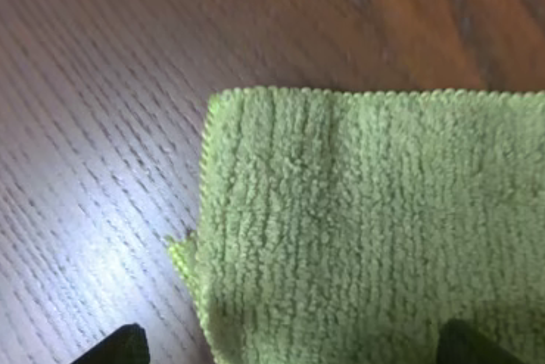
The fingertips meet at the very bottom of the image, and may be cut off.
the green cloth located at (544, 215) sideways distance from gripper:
right by 2.5 inches
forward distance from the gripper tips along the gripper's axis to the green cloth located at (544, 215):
1.2 inches
